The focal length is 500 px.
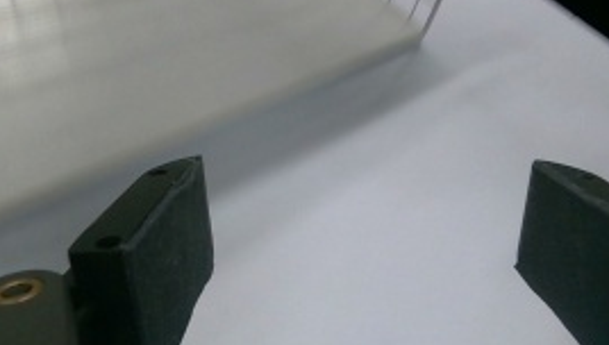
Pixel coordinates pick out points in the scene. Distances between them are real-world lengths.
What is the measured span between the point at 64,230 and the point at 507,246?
0.258 metres

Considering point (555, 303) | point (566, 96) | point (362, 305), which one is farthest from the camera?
point (566, 96)

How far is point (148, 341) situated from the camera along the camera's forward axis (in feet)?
0.256

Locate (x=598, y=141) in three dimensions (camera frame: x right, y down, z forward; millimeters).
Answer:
(250, -26, 405)

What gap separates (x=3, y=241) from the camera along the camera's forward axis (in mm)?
241

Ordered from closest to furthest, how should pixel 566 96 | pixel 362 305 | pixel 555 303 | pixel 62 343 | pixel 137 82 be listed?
1. pixel 62 343
2. pixel 555 303
3. pixel 362 305
4. pixel 137 82
5. pixel 566 96

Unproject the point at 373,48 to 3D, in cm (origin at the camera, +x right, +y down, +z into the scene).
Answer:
(5.5, -9.6, 38.8)

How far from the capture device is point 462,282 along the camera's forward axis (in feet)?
0.929

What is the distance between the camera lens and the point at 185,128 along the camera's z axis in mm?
296

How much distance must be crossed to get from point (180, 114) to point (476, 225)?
0.198 m

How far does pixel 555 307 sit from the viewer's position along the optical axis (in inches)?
3.67

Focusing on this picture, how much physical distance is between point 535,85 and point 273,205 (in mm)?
286

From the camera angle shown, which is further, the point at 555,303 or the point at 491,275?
the point at 491,275

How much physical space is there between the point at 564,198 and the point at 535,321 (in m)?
0.221

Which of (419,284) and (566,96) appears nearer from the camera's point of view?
(419,284)

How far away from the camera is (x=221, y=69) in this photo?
333 mm

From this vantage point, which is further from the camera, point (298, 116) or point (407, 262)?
point (298, 116)

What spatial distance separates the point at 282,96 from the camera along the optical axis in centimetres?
34.1

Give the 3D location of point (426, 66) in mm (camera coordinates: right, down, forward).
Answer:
(102, -88, 414)

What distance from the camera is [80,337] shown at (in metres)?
0.073

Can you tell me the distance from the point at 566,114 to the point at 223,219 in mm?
318

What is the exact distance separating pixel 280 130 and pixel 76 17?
0.150m

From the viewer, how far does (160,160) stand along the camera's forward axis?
0.961ft
